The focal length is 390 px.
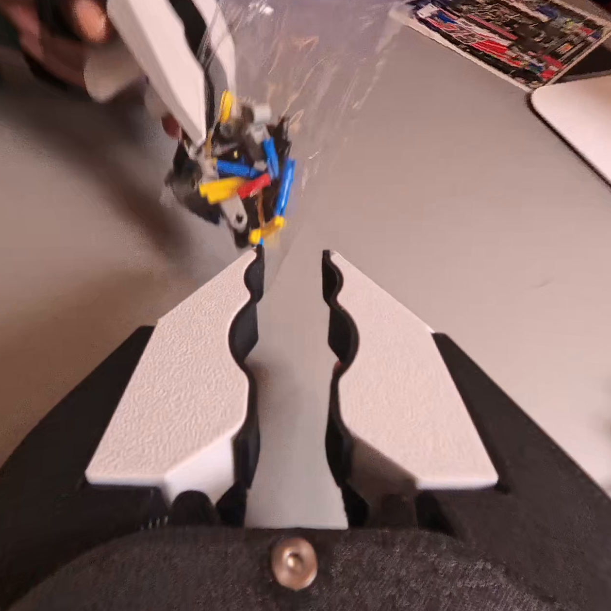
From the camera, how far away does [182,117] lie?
16.0 centimetres

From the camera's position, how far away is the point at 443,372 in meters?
0.084

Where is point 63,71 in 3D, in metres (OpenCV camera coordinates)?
(-0.132, -0.129, 0.205)

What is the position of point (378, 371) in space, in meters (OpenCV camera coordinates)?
(0.016, 0.014, 0.084)

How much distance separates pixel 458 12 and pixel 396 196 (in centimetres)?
28.3

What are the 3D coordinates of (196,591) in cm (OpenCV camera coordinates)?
(-1.3, 3.4, 4.8)

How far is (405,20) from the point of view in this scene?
362 mm

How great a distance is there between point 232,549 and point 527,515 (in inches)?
1.71

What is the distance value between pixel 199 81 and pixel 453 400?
6.23 inches

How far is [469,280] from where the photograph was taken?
222 mm

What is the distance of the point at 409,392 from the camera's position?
79 millimetres

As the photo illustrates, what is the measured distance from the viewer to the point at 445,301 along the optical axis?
8.39 inches

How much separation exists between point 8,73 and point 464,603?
0.371m

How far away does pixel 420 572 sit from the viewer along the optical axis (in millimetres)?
51

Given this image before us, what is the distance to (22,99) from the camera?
0.824 feet

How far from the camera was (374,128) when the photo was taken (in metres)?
0.280
